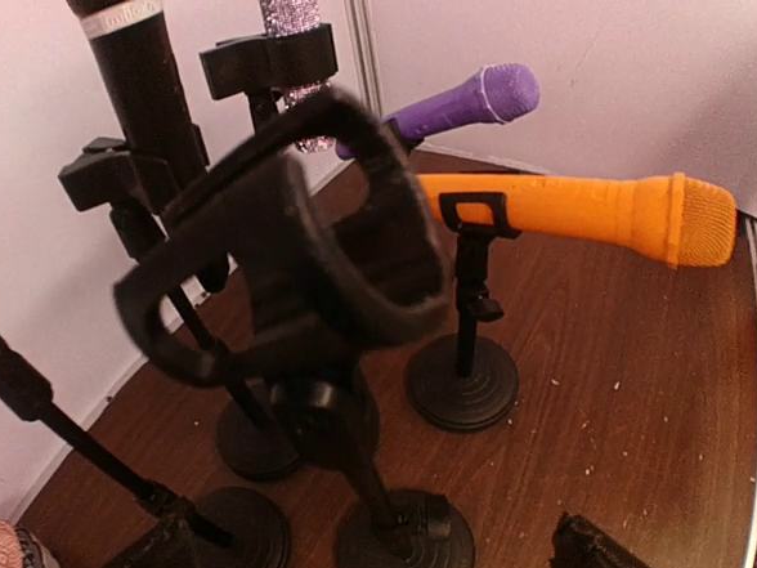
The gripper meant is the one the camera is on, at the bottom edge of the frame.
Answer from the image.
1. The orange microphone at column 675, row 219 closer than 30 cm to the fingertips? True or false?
true
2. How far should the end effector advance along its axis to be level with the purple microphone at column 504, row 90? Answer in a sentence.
The forward offset of the purple microphone at column 504, row 90 from the gripper's fingertips along the approach axis is 26.3 cm.
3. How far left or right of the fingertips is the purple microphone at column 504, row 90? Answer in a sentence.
With respect to the gripper tips, the lateral displacement of the purple microphone at column 504, row 90 is 9.5 cm to the right.
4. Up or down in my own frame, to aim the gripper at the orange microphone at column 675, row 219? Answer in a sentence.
In the gripper frame, pointing straight at the orange microphone at column 675, row 219 requires the gripper to move up.
